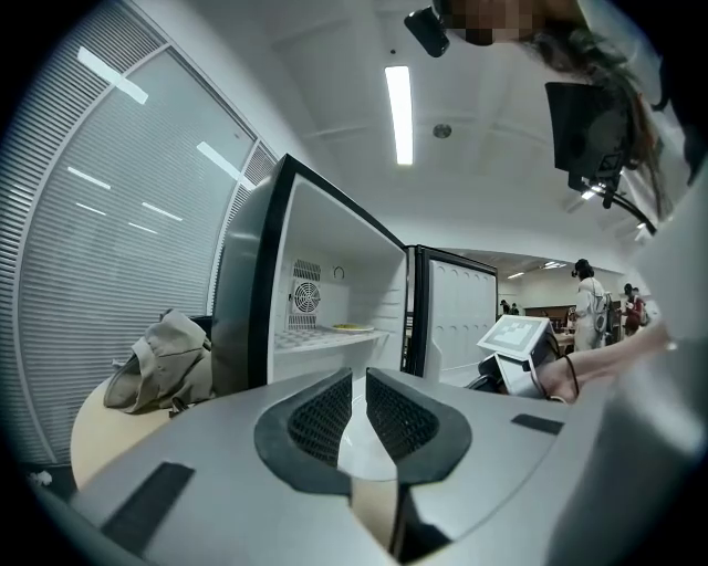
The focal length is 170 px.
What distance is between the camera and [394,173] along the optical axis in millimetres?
2667

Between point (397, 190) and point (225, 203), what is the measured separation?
279.7 cm

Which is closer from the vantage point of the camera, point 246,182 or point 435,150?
point 246,182

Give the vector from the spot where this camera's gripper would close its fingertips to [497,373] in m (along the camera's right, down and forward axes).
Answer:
(0.135, 0.037, 0.017)

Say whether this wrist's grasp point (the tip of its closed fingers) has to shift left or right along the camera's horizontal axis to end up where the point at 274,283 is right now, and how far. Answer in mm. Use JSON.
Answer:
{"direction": "left", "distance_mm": 97}

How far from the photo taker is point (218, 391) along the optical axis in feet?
0.903

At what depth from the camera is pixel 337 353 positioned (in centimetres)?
52.5

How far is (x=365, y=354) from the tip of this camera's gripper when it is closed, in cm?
42.2

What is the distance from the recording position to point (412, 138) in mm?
1446

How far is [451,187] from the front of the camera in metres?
2.560

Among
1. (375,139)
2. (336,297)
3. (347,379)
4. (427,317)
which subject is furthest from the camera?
(375,139)

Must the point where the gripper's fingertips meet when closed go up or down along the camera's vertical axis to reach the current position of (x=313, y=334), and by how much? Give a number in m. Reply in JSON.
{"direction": "down", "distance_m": 0.060}

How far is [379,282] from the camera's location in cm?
50.6

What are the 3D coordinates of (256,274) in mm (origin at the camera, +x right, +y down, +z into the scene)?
(-104, -10, 158)

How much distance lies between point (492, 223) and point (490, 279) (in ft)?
9.128

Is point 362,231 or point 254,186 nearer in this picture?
point 362,231

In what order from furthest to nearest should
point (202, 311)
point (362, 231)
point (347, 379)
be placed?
1. point (202, 311)
2. point (362, 231)
3. point (347, 379)

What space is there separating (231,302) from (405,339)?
417 mm

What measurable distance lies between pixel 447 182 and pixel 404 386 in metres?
3.576

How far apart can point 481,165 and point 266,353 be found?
142.86 inches

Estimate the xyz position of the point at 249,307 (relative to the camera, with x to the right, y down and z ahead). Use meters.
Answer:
(-0.110, 0.025, 0.155)

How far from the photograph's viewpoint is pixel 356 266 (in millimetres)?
561

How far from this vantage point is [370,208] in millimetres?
2952

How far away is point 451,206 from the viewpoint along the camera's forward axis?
2.542 meters

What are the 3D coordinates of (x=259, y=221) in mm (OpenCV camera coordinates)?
(-116, -75, 177)

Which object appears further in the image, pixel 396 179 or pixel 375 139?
pixel 396 179

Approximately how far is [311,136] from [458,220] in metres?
2.662
